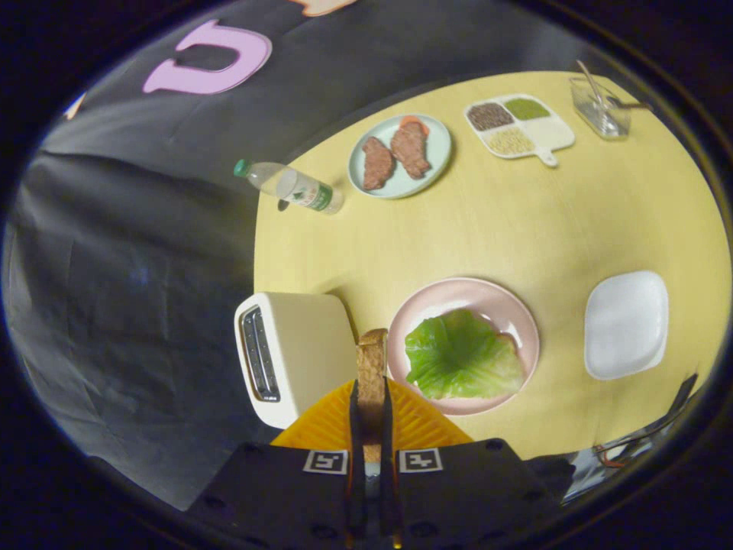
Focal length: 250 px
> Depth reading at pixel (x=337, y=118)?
0.569 m or so.
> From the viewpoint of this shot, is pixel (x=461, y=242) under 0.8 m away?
yes
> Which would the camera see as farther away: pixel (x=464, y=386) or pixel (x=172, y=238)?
Probably pixel (x=172, y=238).
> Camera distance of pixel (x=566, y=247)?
0.247 m or so.
